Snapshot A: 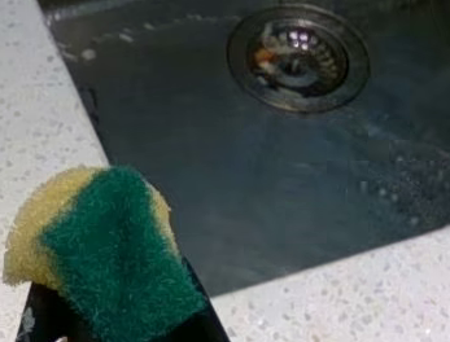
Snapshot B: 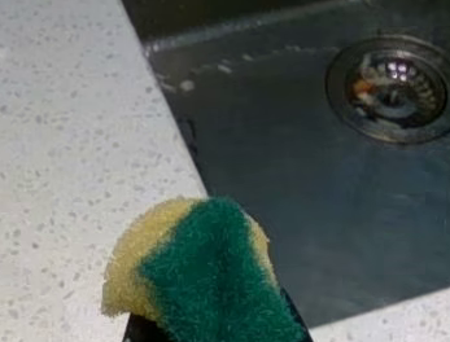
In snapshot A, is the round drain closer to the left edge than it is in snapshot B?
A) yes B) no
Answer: A) yes
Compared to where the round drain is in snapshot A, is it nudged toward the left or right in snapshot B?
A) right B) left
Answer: A) right
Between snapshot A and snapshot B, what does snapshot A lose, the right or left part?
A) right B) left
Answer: B) left
